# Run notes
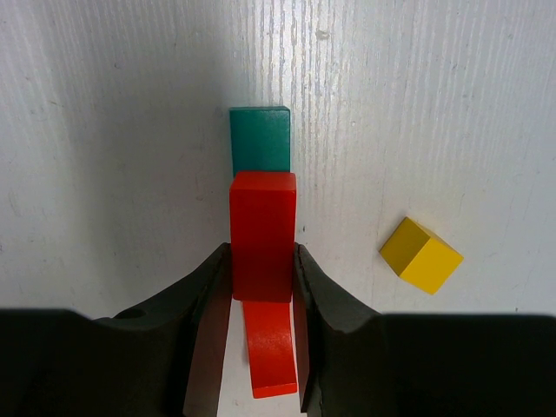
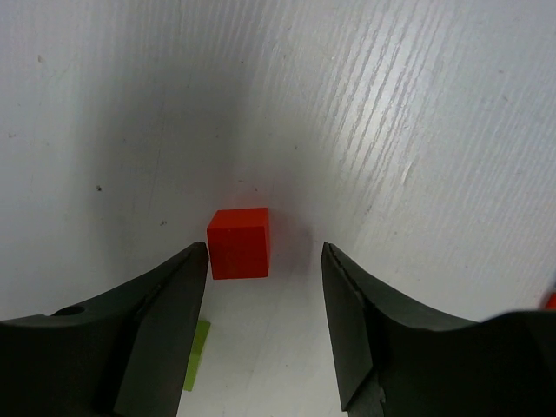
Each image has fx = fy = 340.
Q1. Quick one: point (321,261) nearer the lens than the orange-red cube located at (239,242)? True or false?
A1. false

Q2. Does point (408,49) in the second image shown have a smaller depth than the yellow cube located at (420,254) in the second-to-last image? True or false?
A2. true

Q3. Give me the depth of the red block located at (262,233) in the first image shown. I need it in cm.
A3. 13cm

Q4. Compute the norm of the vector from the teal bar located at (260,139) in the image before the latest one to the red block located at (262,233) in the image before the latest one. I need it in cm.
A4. 4cm

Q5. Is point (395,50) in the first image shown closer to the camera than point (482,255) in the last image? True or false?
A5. true

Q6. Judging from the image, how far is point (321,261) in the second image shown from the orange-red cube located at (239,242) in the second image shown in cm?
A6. 5cm

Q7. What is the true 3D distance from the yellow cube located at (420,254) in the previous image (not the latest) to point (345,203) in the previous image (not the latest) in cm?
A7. 4cm

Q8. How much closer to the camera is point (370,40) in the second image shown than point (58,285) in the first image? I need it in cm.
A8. 3cm

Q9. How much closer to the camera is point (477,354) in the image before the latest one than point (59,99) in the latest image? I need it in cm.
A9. 12cm

